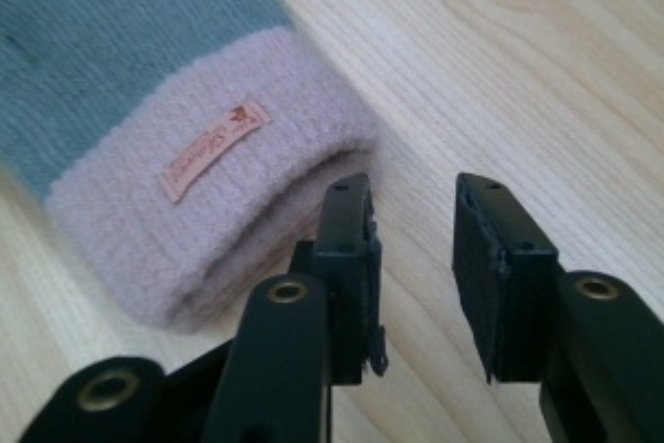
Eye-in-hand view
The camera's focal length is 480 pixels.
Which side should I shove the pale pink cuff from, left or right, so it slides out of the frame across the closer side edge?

right

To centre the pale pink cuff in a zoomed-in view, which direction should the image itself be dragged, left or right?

right

